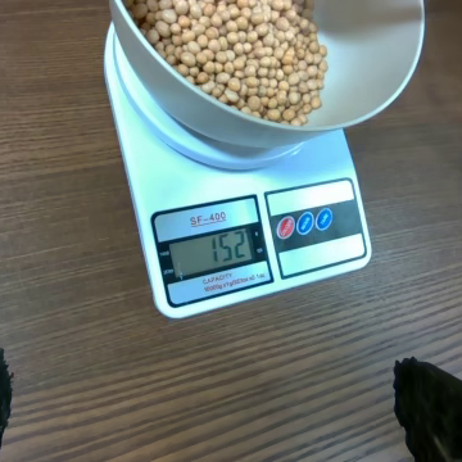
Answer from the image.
Measure the width of the display at pixel (204,254) from the image. Answer in cm.
Answer:
2.0
Work out how long the display at pixel (204,254) is. Answer in cm.
Answer:
4.9
